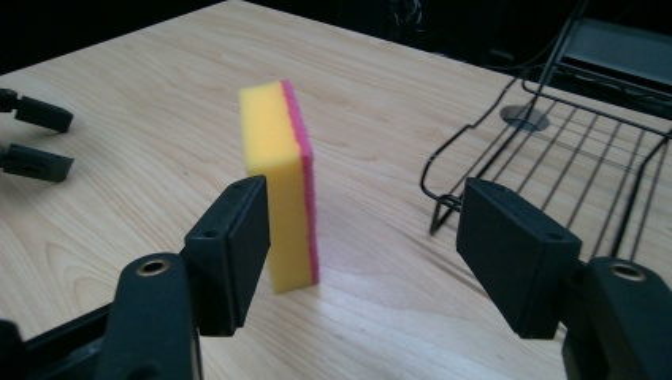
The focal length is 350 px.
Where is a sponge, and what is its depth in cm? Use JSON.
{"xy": [278, 151], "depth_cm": 14.9}
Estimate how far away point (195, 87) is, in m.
0.405
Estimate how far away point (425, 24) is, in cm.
176.9
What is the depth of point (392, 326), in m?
0.204
